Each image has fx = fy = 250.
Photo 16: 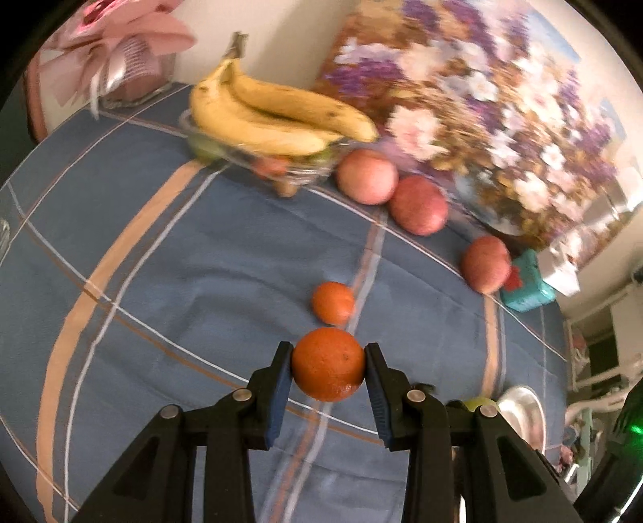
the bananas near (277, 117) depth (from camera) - 23.0 centimetres
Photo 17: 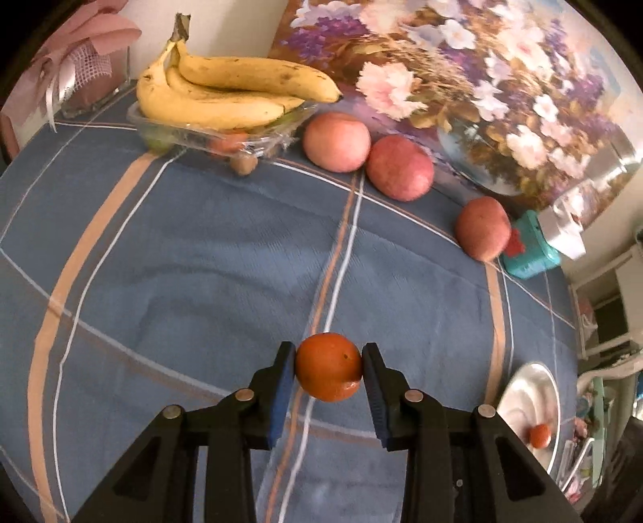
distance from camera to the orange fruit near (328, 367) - 11.0 centimetres
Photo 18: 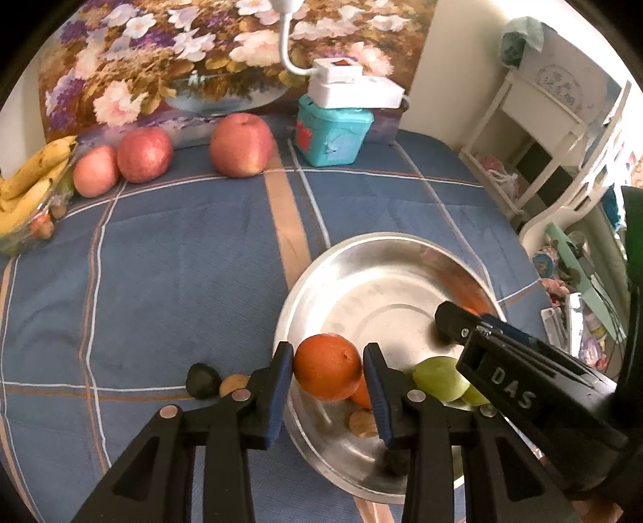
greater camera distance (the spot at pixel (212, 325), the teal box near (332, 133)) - The teal box near (332, 133)
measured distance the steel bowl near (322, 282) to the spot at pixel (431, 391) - 12.6 centimetres
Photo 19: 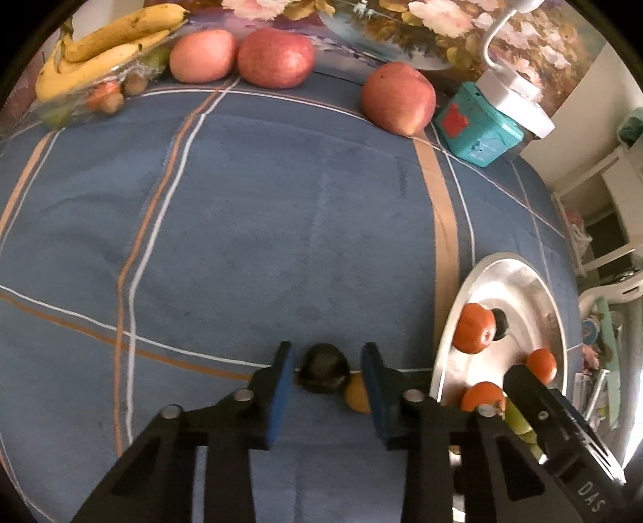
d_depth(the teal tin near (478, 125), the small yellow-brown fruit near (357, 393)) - 7.4 centimetres
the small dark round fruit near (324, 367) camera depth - 11.9 centimetres
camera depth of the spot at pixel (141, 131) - 13.4 centimetres
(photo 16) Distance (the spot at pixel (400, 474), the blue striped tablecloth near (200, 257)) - 28.0 centimetres
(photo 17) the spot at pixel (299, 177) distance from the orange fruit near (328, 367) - 19.7 centimetres
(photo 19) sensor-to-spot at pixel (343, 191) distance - 16.5 centimetres
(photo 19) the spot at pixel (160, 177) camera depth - 13.3 centimetres
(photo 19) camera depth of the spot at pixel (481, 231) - 19.8 centimetres
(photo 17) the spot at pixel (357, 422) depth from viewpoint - 16.7 centimetres
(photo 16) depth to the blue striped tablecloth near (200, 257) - 20.2 centimetres
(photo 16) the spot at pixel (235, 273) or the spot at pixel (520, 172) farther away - The spot at pixel (520, 172)
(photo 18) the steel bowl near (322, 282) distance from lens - 19.7 centimetres
